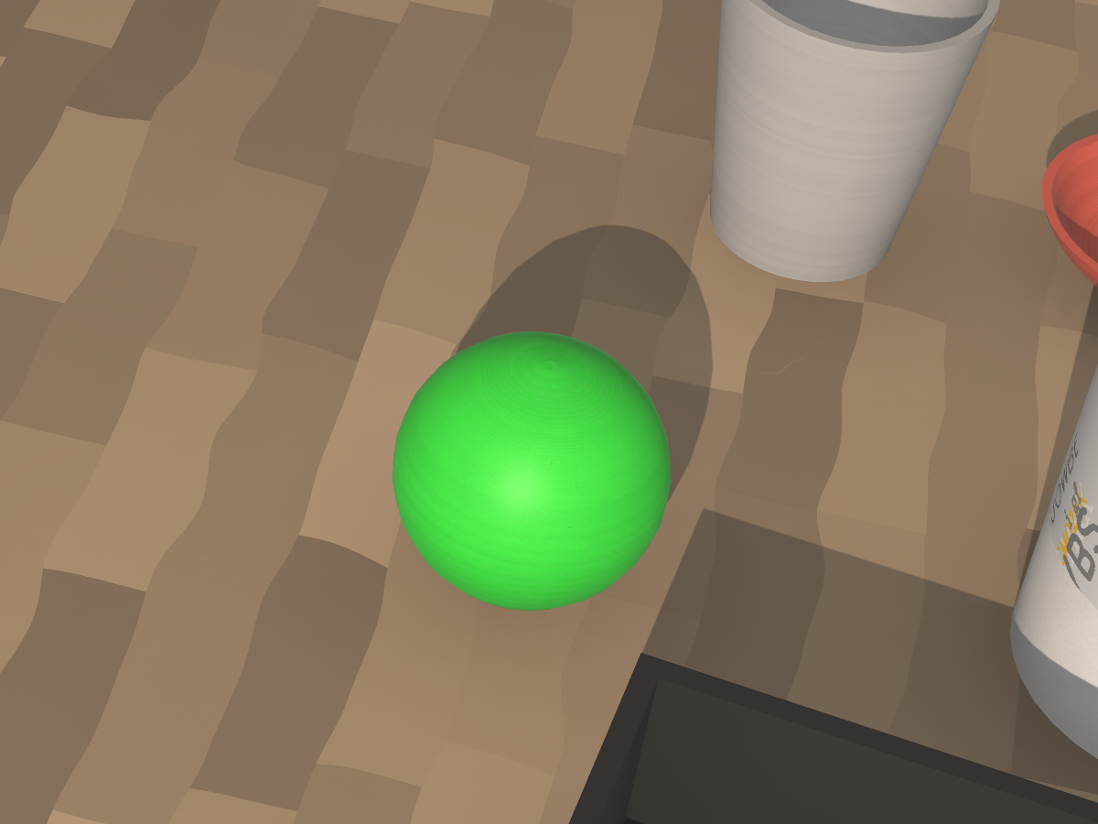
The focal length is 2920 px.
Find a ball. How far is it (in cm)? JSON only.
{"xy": [532, 471], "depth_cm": 66.7}
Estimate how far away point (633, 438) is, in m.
0.679
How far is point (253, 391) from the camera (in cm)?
75.9
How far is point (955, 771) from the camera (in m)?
0.615
